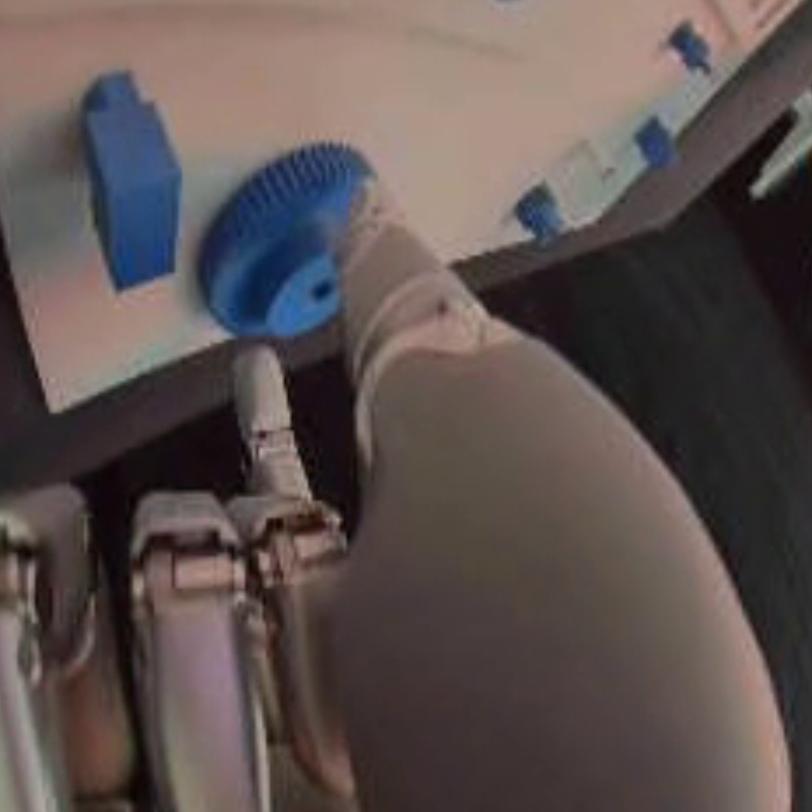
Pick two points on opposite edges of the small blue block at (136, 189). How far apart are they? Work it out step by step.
Actual span ~ 2.9 cm
Opposite edges: (122, 76), (147, 278)
Apparent span = sqrt((147 - 122)**2 + (278 - 76)**2) = 204 px
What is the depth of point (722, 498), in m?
1.085
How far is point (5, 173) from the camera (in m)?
0.062
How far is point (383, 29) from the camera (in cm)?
8.8
